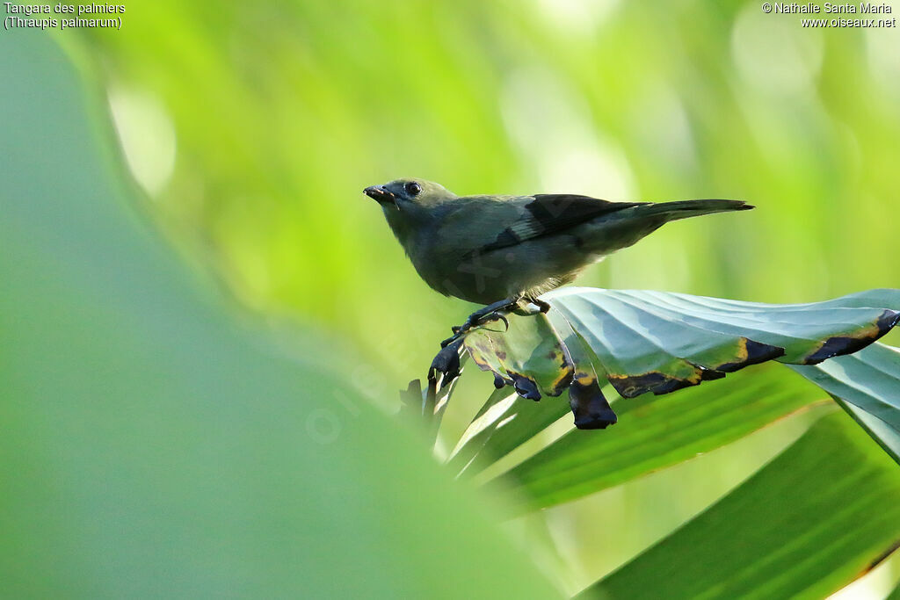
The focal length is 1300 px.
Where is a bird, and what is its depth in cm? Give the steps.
Location: (515, 237)
Opposite edges: (404, 246), (750, 208)
Span in pixels = sqrt((750 - 404)^2 + (246 - 208)^2) = 348 px
Actual span ≈ 15.5 cm
Distance from the camera = focal length * actual span / span in pixels = 1300 * 15.5 / 348 = 57.9 cm
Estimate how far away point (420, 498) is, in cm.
22.2
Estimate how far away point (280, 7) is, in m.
0.689
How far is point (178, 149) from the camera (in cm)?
63.3
